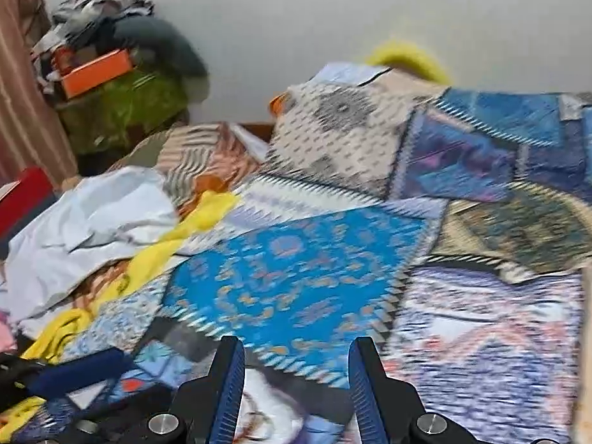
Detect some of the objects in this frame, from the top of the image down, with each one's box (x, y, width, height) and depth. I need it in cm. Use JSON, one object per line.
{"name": "yellow cloth", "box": [366, 40, 86, 45], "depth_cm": 128.0}
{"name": "orange box", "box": [61, 50, 72, 48], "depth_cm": 127.1}
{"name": "white cloth", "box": [311, 62, 79, 24], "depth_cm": 71.4}
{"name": "white cloth", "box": [229, 123, 40, 40], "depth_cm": 103.5}

